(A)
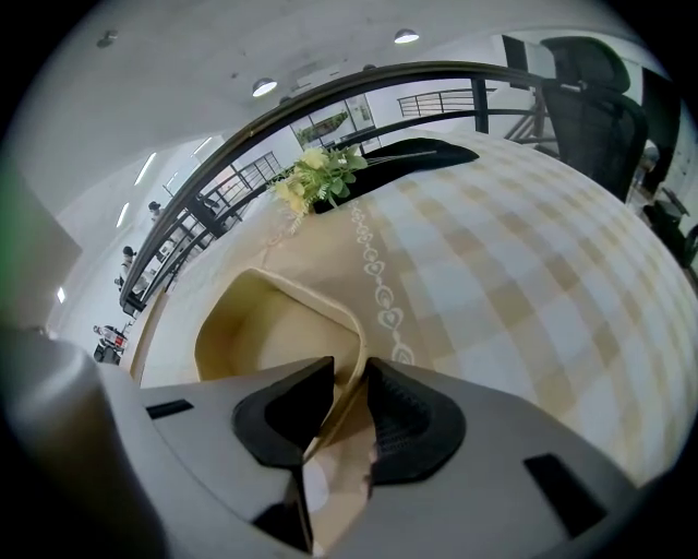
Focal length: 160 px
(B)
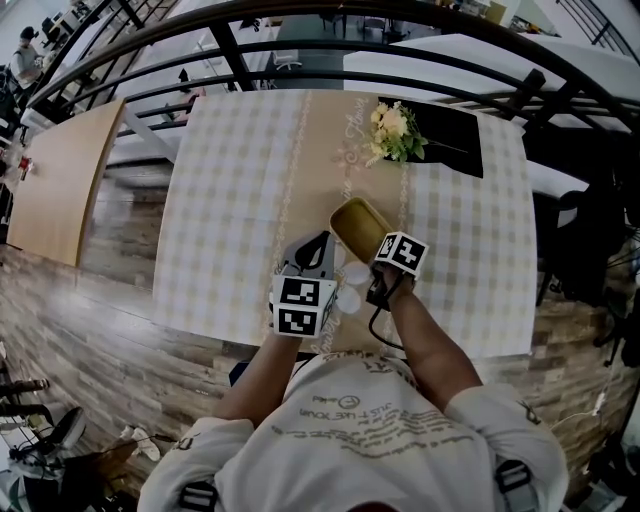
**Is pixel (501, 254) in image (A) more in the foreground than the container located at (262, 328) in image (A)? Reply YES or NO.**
YES.

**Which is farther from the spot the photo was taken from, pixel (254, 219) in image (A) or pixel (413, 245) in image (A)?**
Pixel (254, 219) in image (A).

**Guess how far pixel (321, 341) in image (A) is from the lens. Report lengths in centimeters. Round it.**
13 cm.

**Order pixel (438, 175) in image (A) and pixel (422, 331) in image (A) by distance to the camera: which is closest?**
Pixel (422, 331) in image (A).

